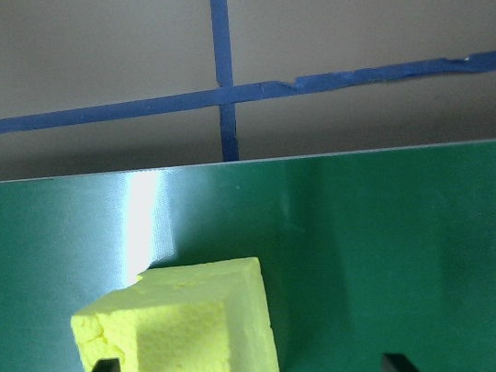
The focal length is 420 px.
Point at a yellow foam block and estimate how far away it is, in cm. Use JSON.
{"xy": [188, 333], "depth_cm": 15.1}
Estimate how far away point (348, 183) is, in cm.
18.1
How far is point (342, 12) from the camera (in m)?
0.236
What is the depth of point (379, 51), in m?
0.234
